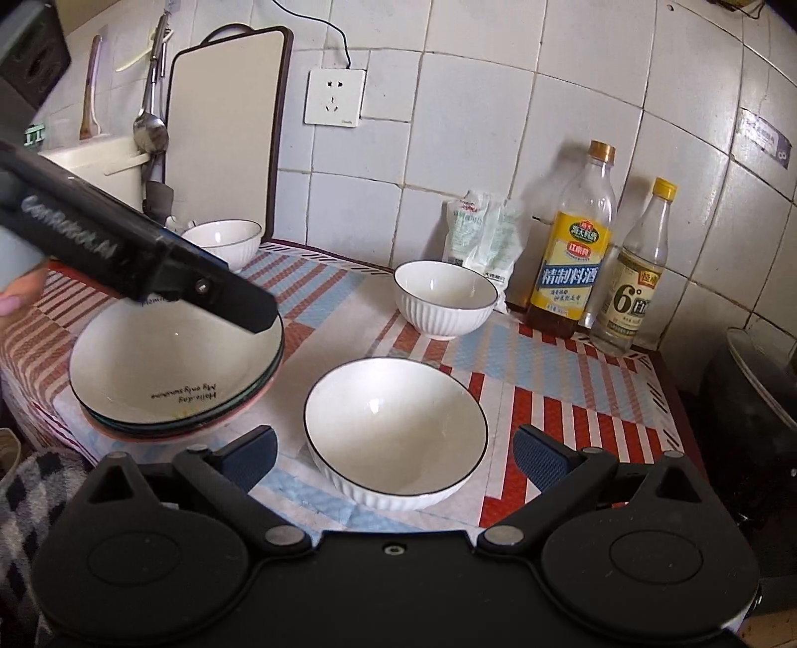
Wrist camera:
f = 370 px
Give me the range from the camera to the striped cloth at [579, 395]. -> 37.1 cm
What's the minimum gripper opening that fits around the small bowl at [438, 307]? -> 10.3 cm
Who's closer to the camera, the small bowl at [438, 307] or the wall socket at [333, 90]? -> The small bowl
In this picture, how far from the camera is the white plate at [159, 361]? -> 30.6 cm
